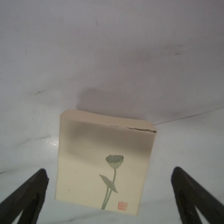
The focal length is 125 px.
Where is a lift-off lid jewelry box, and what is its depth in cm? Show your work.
Position in the image: (103, 164)
Opposite edges: (58, 154), (147, 169)
Apparent size = √((147 − 58)² + (169 − 154)²) = 90 px
Physical size ≈ 8.4 cm
Distance = focal length × physical size ÷ apparent size = 125 × 8.4 ÷ 90 = 11.7 cm
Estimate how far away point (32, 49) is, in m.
0.142
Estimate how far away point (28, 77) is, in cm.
14.7
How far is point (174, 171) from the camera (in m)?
0.095
